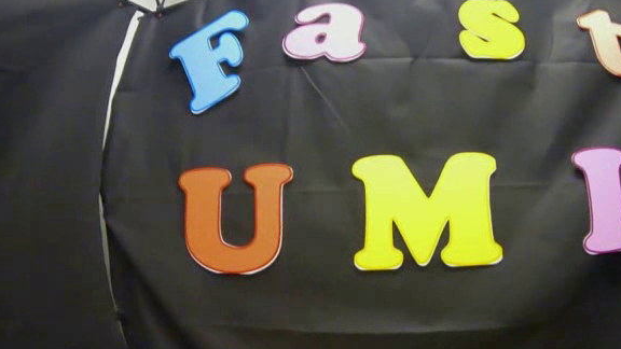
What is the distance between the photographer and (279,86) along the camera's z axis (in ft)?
2.741

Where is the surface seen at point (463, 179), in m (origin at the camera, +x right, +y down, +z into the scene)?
(0.329, 0.006, 0.695)

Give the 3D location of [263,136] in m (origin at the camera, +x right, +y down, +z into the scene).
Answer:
(-0.114, -0.105, 0.821)

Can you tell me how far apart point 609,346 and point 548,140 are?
616 millimetres

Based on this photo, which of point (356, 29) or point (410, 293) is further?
point (356, 29)

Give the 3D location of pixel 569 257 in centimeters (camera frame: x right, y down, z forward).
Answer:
(55.4, 19.3, 56.8)

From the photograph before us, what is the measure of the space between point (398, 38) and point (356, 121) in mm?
282

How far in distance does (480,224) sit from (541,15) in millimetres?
733

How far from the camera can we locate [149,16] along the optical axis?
0.998 meters

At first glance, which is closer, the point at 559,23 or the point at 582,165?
the point at 582,165

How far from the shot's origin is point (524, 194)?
652 millimetres

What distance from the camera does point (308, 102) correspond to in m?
0.810

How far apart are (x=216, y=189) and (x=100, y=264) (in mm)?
427

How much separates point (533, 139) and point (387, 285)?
1.683 ft

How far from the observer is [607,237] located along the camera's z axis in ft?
1.807

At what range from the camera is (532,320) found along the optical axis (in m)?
0.562

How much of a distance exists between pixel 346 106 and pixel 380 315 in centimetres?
54.0

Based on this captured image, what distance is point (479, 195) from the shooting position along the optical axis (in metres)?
0.680

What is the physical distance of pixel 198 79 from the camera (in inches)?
35.23

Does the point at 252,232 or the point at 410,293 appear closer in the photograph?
the point at 410,293

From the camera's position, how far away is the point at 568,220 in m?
0.591
